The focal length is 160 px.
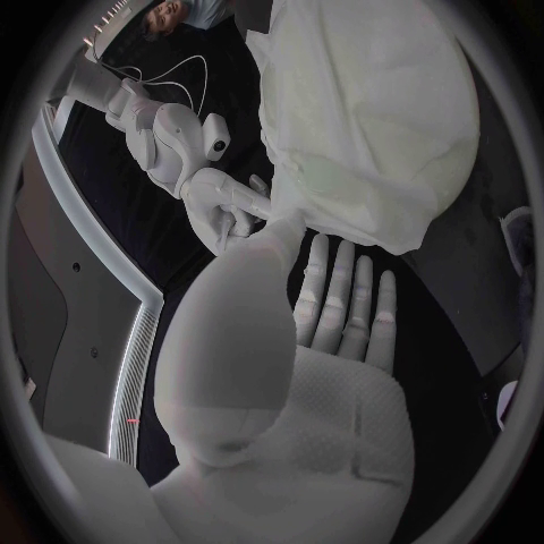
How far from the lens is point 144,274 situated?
1.197 meters

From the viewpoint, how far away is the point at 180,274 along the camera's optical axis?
1321mm

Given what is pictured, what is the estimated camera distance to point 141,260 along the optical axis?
1.155 metres

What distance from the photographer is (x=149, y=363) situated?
3.236 ft

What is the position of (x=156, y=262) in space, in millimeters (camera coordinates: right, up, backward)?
(-1104, 89, -1212)

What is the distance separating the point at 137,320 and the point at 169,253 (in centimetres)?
57.1

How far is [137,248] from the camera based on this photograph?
108.3 cm

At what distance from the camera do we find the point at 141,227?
992 mm

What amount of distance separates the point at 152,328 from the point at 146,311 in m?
0.137

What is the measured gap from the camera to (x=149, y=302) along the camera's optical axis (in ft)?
3.847

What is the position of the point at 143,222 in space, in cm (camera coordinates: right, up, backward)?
(-108.2, 34.2, -98.1)

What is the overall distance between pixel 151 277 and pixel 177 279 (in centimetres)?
31.1

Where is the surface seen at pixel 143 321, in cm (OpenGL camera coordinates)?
(-117.4, -34.2, -106.9)

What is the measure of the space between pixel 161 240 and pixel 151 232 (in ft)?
0.356

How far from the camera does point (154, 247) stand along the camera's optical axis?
3.715ft

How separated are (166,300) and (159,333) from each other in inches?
11.88

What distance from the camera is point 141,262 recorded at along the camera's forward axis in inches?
45.89
